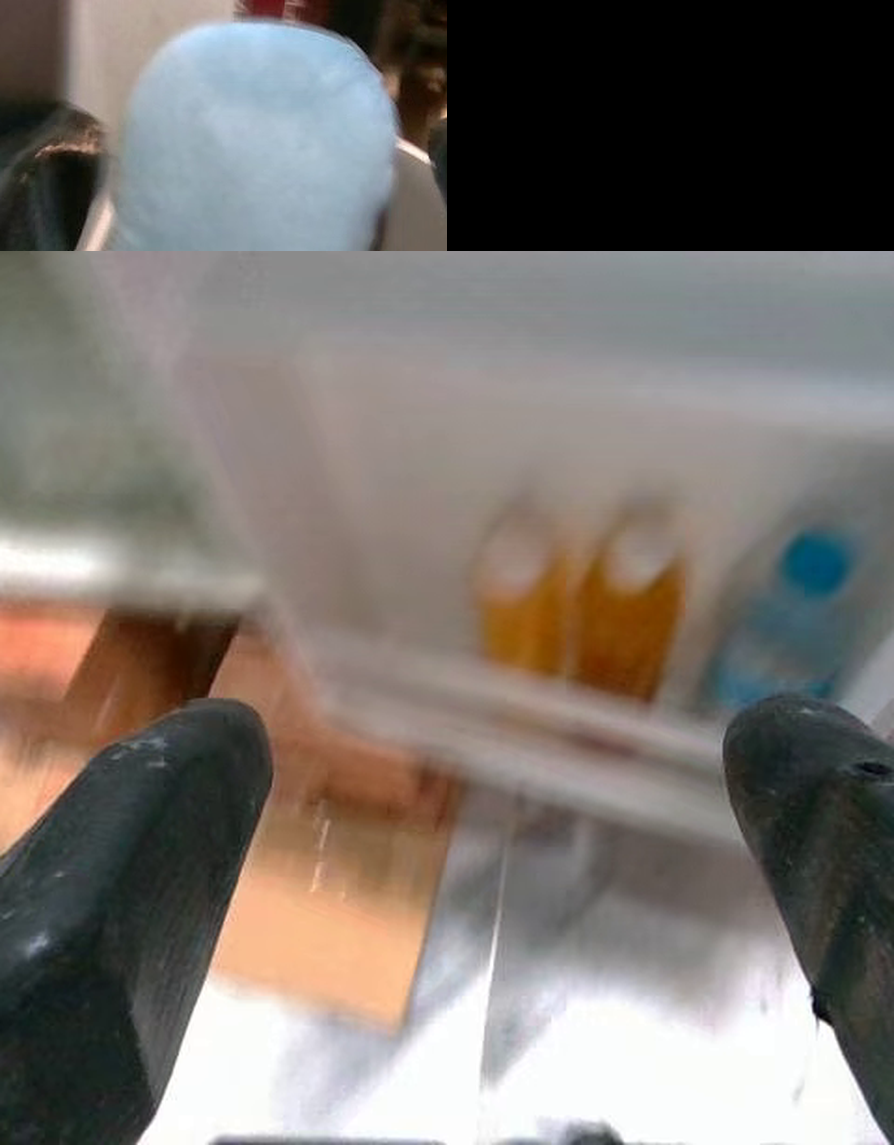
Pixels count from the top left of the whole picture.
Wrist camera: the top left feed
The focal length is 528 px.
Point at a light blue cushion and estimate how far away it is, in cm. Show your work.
Position in the image: (248, 207)
Edge pixels: (114, 207), (373, 240)
Apparent size = √((373 - 114)² + (240 - 207)²) = 261 px
Physical size ≈ 24.9 cm
Distance = focal length × physical size / apparent size = 528 × 24.9 / 261 = 50.4 cm
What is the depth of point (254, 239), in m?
0.46
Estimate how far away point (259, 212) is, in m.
0.46
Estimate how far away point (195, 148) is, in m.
0.49
